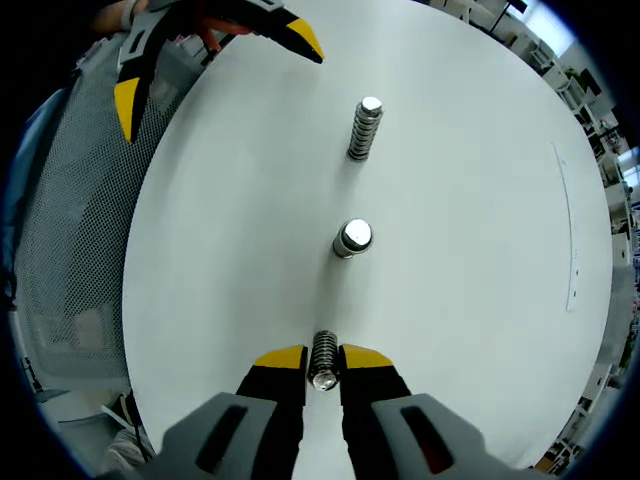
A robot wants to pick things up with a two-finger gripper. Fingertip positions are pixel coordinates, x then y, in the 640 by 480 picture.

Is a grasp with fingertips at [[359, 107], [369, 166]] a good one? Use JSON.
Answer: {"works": true}

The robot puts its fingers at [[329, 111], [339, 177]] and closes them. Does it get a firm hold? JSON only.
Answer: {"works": false, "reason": "slips"}

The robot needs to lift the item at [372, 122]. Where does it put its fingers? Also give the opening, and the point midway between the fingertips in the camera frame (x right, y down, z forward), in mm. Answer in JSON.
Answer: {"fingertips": [[336, 127], [390, 142]], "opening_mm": 38, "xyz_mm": [27, -77, 127]}

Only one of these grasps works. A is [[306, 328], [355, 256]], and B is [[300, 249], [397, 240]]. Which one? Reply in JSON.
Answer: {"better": "B", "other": "finger_hits_object"}

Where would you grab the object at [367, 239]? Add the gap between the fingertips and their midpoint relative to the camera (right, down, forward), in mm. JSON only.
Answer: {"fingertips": [[327, 218], [373, 265]], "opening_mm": 38, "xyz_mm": [15, -3, 121]}

